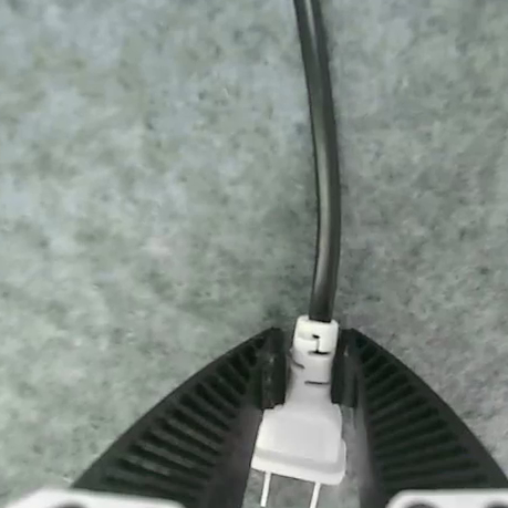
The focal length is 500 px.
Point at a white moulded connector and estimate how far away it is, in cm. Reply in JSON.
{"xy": [299, 439], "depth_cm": 12.2}
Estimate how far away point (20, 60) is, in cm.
10.4
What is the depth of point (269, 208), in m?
0.12
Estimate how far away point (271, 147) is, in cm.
11.2
